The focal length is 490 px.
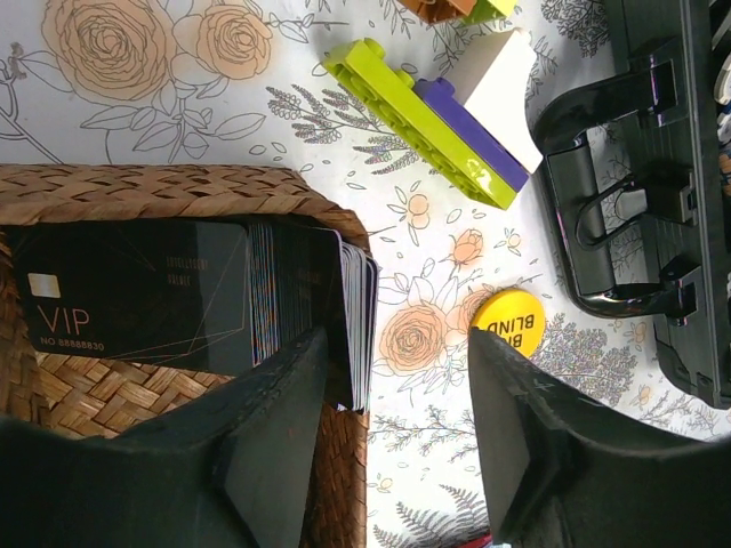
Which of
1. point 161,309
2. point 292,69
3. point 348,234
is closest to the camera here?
point 348,234

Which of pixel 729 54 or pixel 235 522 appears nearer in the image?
pixel 235 522

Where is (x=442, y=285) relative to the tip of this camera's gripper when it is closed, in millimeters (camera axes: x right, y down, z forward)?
(30, -14, 107)

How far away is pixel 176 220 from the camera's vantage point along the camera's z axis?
165 mm

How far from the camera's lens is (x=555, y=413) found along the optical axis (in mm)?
80

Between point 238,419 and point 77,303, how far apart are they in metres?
0.130

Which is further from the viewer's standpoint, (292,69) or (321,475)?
(321,475)

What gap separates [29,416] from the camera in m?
0.182

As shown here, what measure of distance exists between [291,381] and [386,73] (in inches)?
4.97

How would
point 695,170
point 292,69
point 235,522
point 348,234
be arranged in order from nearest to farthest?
1. point 235,522
2. point 348,234
3. point 292,69
4. point 695,170

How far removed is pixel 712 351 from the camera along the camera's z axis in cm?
27.7

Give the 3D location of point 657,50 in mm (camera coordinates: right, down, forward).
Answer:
(126, -97, 201)

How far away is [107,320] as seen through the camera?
0.180m

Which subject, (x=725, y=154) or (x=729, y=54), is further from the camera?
(x=725, y=154)

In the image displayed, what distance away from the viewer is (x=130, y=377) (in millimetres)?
214

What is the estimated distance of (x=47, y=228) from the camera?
0.174 meters

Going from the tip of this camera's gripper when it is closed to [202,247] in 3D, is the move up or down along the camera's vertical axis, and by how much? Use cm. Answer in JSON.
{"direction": "up", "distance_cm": 2.9}

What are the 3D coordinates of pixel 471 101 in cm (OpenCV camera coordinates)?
(4.3, -6.9, 19.4)

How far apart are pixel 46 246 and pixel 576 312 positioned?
0.272 m

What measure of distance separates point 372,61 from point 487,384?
4.87 inches

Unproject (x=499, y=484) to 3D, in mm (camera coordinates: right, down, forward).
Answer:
(28, 44, 99)

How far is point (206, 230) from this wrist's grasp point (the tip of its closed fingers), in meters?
0.072

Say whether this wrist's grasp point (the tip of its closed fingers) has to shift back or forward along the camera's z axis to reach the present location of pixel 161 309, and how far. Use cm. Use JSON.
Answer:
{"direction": "forward", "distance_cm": 2.6}

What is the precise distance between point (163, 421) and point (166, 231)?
9.9cm

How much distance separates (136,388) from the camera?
0.707 feet

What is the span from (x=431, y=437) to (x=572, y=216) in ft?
0.491

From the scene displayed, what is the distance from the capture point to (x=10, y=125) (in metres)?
0.175
